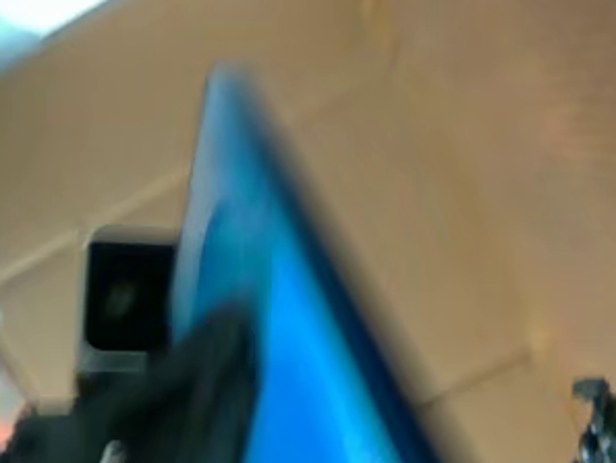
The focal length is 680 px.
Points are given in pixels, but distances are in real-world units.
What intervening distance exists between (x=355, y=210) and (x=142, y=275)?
0.608 m

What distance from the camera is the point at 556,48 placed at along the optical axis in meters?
0.377

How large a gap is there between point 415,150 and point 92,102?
379 millimetres

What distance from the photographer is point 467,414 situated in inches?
33.38

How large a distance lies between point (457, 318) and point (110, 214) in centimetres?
43.3

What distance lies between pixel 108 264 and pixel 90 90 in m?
0.612

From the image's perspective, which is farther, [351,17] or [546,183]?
[351,17]

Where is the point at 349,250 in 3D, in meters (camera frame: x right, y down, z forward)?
(0.048, 0.022, 0.808)

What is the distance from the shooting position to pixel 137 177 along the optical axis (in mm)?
775

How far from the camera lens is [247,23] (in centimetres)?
76.2

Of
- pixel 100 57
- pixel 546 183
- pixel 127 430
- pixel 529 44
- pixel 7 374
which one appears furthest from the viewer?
pixel 7 374

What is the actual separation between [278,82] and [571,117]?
0.426 meters

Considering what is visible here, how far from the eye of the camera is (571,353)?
0.719 m

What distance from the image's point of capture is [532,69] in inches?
16.85

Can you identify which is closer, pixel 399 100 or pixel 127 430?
pixel 127 430

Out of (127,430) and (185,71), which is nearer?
(127,430)

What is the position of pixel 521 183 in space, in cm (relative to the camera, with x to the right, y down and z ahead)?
(17.8, -4.0, 57.5)

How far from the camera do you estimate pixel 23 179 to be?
76.5 cm

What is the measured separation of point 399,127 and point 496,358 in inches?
12.04

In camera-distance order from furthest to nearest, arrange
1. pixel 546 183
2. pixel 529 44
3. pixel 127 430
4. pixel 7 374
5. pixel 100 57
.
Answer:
1. pixel 7 374
2. pixel 100 57
3. pixel 546 183
4. pixel 529 44
5. pixel 127 430

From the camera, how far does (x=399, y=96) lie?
787mm

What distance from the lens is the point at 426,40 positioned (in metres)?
0.627

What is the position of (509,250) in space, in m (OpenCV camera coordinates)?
(0.216, 0.020, 0.741)
